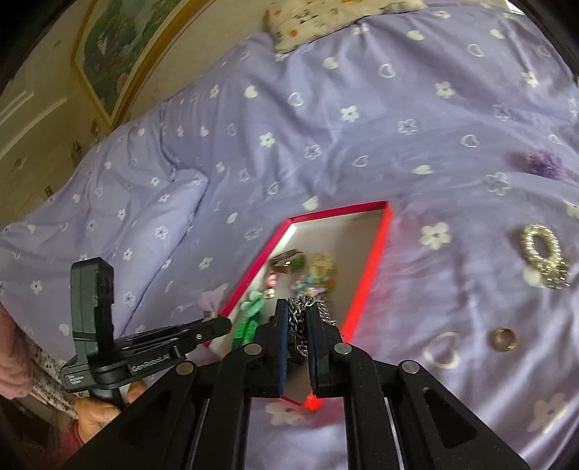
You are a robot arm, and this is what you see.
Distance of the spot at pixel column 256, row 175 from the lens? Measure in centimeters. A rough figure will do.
62 centimeters
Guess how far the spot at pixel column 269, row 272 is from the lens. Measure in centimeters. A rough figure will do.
38 centimeters
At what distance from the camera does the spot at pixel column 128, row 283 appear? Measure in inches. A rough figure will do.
21 inches
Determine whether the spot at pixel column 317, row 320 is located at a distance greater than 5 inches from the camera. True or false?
false
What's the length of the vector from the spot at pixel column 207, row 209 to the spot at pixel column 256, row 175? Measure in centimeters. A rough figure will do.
24 centimeters
